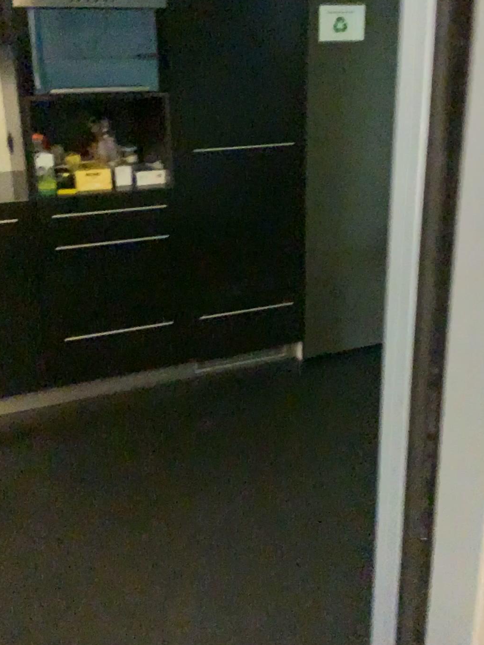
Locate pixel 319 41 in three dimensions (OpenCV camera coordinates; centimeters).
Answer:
(32, -117, 306)

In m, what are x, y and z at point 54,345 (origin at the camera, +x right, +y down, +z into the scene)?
(-0.76, 0.09, 3.11)

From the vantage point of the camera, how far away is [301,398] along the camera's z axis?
3.27 m

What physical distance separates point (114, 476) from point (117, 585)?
1.86 ft

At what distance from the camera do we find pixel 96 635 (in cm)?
205

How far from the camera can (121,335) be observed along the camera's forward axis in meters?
3.20

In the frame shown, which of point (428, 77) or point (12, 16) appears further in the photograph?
point (12, 16)

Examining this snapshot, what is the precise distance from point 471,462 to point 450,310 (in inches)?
3.2

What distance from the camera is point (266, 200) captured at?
323 centimetres

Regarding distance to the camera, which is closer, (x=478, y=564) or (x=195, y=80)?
(x=478, y=564)

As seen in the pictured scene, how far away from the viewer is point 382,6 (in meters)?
3.14

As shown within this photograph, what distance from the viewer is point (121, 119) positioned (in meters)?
3.37

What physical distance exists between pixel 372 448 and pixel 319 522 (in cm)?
48

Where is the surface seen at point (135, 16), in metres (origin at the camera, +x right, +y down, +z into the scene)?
(-0.40, -1.14, 2.77)

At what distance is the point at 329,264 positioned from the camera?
3.45 m

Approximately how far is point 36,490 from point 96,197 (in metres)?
1.11

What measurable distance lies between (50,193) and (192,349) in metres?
0.91

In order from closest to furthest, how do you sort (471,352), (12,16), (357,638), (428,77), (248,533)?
(428,77)
(471,352)
(357,638)
(248,533)
(12,16)

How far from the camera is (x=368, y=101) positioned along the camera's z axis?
128 inches

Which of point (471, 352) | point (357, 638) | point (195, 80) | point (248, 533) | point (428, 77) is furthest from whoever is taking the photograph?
point (195, 80)

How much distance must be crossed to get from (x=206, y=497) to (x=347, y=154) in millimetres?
1618

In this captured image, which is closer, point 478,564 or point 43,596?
point 478,564

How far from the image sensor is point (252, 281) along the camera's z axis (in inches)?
131
